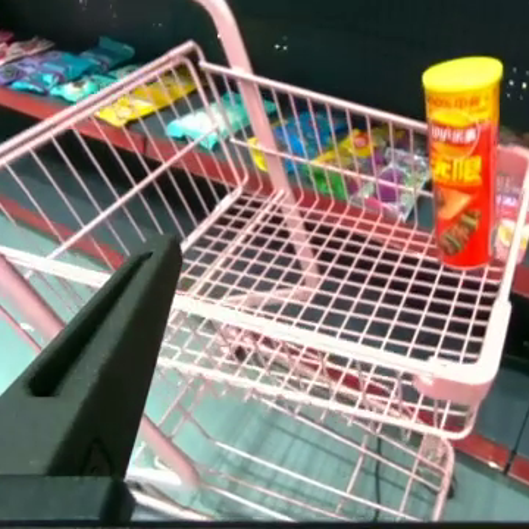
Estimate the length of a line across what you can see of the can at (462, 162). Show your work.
Actual size ≈ 6.1 cm
Opposite edges: (429, 162), (494, 162)
Size in pixels = 494 - 429 = 65 px
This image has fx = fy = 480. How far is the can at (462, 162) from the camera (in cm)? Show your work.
Depth = focal length · actual size / size in pixels = 480 · 6.1 / 65 = 45.0 cm
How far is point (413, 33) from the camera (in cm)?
84.4
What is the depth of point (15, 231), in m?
1.581
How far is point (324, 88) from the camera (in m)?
1.004
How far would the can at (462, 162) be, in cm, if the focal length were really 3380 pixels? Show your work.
Depth = focal length · actual size / size in pixels = 3380 · 6.1 / 65 = 317.2 cm
